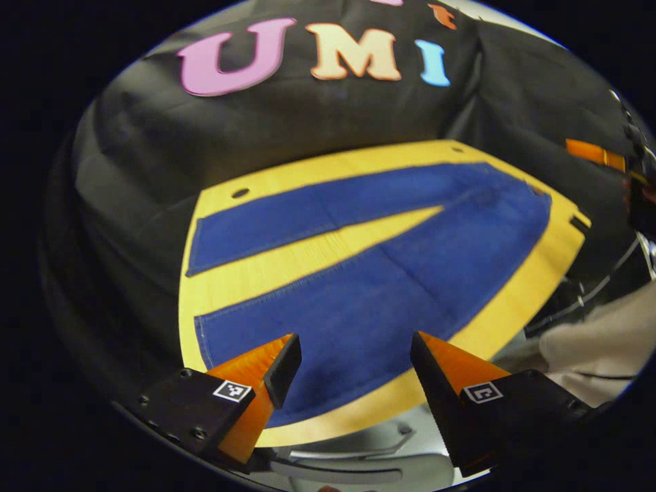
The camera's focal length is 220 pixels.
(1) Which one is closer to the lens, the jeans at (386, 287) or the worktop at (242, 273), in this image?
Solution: The jeans is closer to the camera.
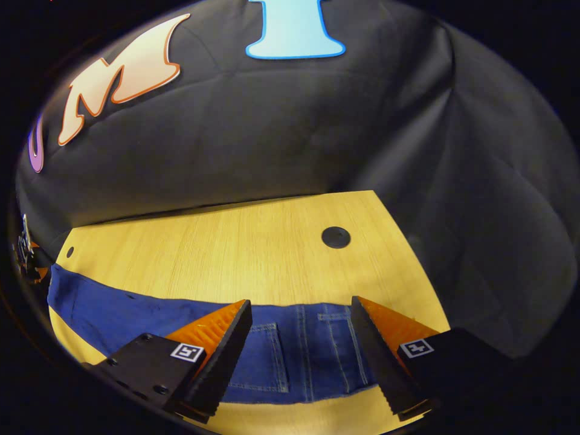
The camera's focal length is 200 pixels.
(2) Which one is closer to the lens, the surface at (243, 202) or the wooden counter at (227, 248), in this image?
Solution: The wooden counter at (227, 248) is closer to the camera.
